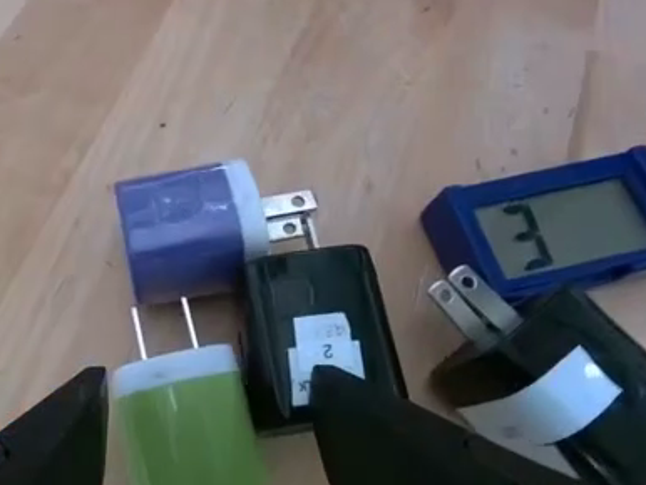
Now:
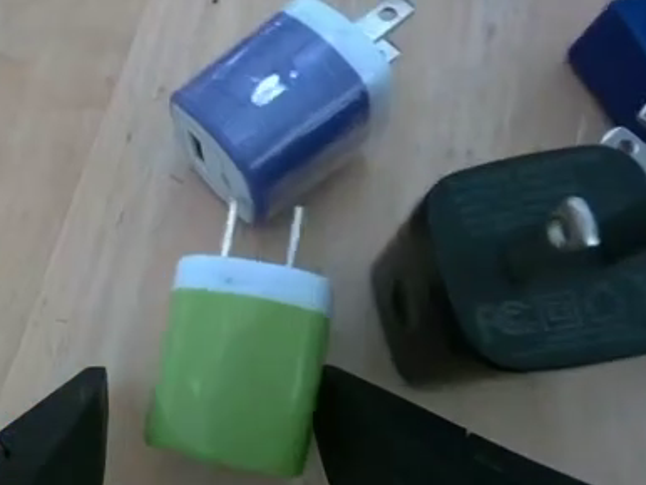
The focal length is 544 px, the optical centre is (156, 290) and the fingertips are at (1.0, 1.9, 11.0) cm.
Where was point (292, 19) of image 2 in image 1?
[218, 172]
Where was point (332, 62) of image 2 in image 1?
[229, 216]
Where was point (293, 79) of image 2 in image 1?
[197, 218]
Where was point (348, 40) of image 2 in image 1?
[247, 204]
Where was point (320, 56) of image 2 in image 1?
[223, 208]
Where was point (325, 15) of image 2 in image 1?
[243, 181]
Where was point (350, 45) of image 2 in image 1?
[247, 208]
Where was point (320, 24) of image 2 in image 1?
[236, 185]
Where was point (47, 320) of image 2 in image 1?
out of view
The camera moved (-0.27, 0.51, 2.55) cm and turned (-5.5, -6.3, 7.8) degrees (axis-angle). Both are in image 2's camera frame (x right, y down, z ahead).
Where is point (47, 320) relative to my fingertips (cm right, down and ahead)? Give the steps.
Match in image 1: out of view, so can't triangulate
Depth ≈ 12.4 cm
Right of the camera = (x - centre x) × depth / focal length = (47 - 156) × 12.4 / 544 = -2.5 cm
Down from the camera = (y - centre y) × depth / focal length = (320 - 290) × 12.4 / 544 = 0.7 cm
From the fingertips = (right, down, depth) - fingertips = (-2.5, 0.7, 12.4) - (1.0, 1.9, 11.0) = (-3.5, -1.2, 1.4) cm
Between the fingers? no
